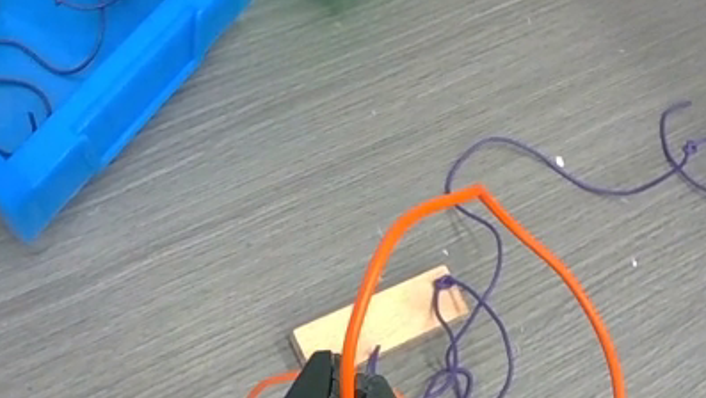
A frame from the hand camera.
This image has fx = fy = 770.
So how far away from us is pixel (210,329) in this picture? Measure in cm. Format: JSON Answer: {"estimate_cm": 32.5}
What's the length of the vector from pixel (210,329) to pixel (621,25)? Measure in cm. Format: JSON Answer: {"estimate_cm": 27.8}
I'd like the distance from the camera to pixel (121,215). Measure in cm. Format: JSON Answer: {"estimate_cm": 34.1}
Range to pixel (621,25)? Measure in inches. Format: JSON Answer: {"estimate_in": 17.0}
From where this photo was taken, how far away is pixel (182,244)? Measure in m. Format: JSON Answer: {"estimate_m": 0.340}
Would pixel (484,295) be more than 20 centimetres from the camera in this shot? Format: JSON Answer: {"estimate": true}
